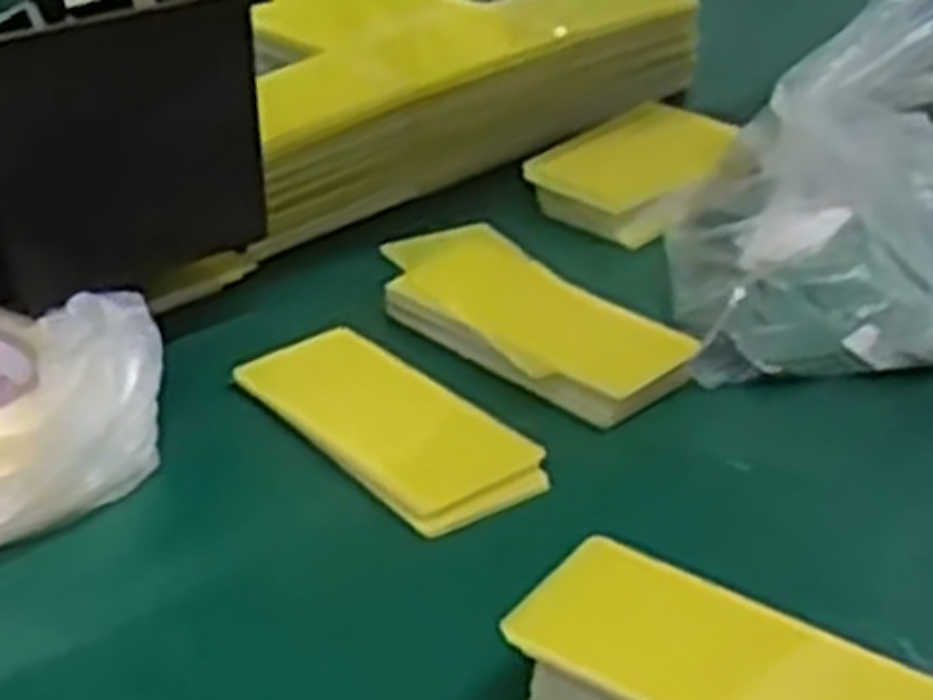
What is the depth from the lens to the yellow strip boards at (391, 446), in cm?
63.1
